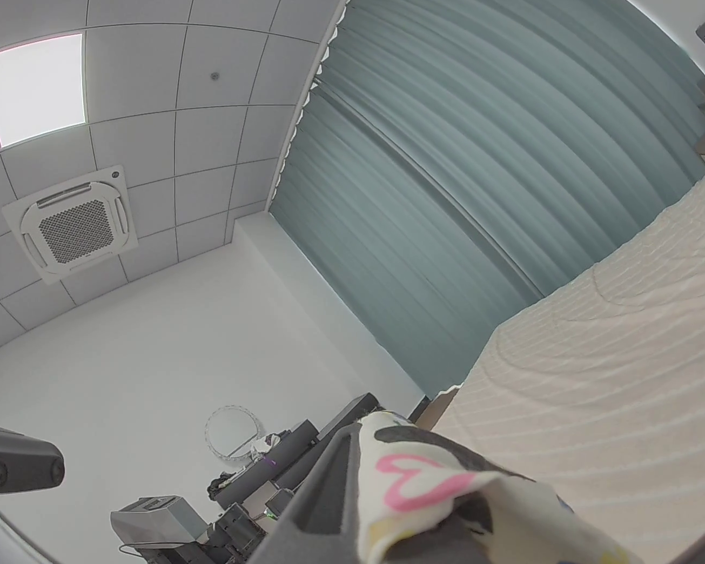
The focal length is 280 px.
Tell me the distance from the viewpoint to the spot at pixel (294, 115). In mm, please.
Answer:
About 2437 mm
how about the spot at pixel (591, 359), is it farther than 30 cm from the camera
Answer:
Yes
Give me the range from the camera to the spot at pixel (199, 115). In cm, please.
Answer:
About 178.8 cm
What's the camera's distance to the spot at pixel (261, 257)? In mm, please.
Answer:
About 3018 mm
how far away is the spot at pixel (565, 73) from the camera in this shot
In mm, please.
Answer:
About 1075 mm
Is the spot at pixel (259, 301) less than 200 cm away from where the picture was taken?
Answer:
No
